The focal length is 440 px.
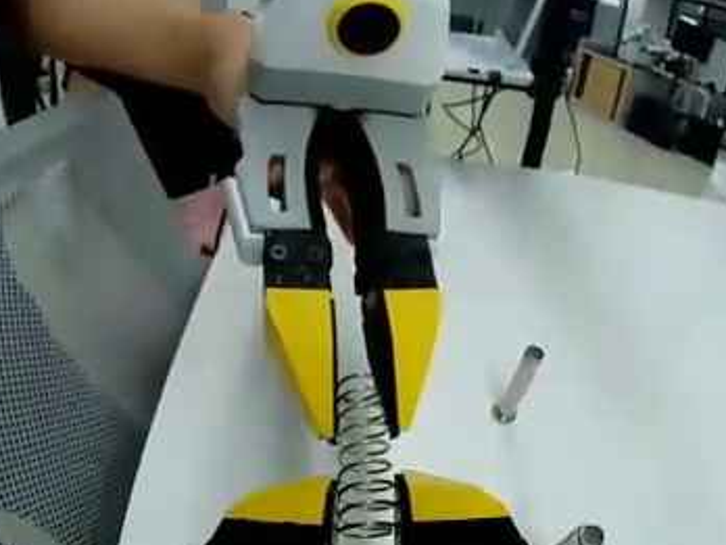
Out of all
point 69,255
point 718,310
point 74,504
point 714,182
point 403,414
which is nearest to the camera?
point 403,414

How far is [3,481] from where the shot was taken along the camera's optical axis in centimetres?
14.5

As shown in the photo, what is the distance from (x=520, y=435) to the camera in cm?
24.9

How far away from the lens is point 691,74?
3.690 metres

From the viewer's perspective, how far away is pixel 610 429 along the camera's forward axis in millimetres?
252

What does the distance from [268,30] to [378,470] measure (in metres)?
0.154

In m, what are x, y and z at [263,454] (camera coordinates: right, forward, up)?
(-0.055, 0.227, -0.101)

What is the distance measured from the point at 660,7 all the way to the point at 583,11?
1175mm

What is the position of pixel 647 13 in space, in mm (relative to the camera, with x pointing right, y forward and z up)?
(3856, 4289, 3517)

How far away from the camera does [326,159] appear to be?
20.2cm

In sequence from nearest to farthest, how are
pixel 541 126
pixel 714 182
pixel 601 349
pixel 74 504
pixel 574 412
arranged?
1. pixel 74 504
2. pixel 574 412
3. pixel 601 349
4. pixel 541 126
5. pixel 714 182

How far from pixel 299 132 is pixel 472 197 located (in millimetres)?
388

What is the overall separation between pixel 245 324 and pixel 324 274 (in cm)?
18.3

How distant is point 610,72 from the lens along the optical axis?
13.825ft

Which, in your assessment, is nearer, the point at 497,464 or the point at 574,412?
the point at 497,464

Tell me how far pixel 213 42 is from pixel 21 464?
9.93 inches

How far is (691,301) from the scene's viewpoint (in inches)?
15.08

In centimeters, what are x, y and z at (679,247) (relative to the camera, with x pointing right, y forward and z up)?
(42.6, 48.5, 3.7)

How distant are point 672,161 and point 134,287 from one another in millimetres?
5010

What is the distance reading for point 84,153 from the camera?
24.8cm

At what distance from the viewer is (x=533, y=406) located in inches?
10.53

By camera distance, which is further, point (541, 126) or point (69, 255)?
point (541, 126)

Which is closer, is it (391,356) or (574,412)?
(391,356)
